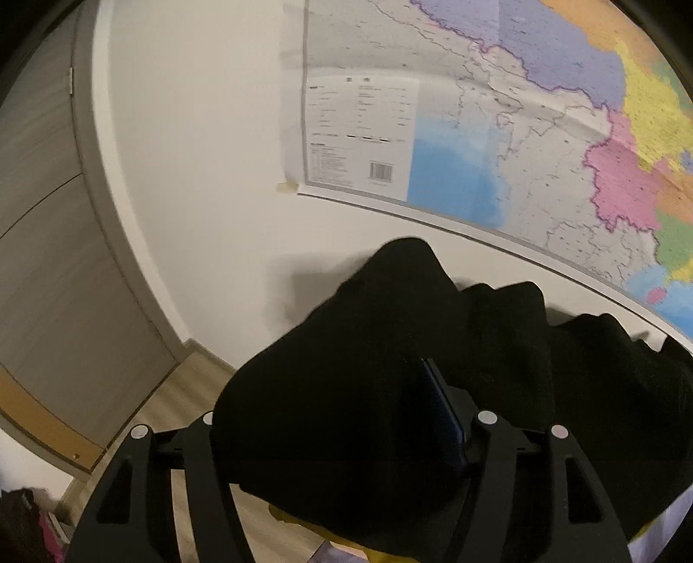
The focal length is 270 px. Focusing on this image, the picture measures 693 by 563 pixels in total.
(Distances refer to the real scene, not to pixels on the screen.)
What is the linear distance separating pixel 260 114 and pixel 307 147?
9.5cm

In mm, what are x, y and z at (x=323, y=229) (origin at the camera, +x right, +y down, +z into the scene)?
(-32, -93, 358)

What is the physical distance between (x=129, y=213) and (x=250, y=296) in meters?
0.589

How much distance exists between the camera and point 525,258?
23.9cm

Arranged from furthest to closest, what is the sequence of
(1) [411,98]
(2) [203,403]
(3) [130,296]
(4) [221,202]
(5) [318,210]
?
(2) [203,403], (3) [130,296], (4) [221,202], (5) [318,210], (1) [411,98]

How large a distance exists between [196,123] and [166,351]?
1030mm

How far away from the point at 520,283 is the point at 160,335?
123.2 cm

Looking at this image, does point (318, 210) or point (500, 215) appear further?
point (318, 210)

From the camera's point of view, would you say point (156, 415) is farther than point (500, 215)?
Yes

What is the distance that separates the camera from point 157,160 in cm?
46.4

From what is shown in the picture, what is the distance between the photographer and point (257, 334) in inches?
26.45

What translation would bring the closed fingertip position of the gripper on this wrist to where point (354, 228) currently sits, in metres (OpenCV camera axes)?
(0.010, -0.122, 0.202)

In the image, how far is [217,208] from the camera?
447 millimetres

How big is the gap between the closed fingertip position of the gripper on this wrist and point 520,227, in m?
0.226

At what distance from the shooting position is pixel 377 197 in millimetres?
291

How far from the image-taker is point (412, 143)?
23.3 cm

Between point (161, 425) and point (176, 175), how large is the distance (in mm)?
1089

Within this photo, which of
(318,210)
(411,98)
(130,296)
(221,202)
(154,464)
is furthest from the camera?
(130,296)

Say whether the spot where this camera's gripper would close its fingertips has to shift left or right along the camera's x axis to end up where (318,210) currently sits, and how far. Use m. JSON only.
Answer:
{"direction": "left", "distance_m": 0.037}

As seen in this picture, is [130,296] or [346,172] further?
[130,296]

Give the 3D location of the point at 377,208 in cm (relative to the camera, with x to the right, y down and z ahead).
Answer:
(3.6, -10.4, 29.9)

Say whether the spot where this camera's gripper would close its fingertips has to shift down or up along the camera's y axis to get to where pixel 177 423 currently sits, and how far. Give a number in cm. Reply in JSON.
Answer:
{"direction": "down", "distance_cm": 53.5}

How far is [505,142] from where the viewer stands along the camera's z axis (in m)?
0.185

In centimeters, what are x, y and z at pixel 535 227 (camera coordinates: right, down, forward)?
(19.1, -7.1, 21.4)

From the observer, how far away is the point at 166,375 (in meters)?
1.051

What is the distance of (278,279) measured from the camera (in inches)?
18.83

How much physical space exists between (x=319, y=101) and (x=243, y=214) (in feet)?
0.800
